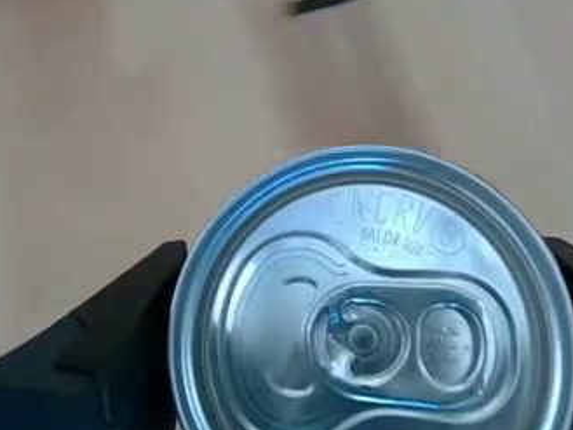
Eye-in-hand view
Question: what's the real distance the can at (373, 322) to pixel (53, 249)
Answer: Around 336 millimeters

Question: Depth to pixel (65, 164), please.
Answer: Around 385 millimeters

Question: Please tell me the depth of pixel (53, 249) as seen from the camera.
Answer: Around 369 millimeters

Question: Depth to pixel (498, 136), please.
Answer: Around 401 millimeters

Question: Please tell me the depth of pixel (526, 249) as seen from the camera.
Answer: Around 75 millimeters

Question: From where this photo was taken, how far away is the can at (373, 322)?
Answer: Around 74 millimeters

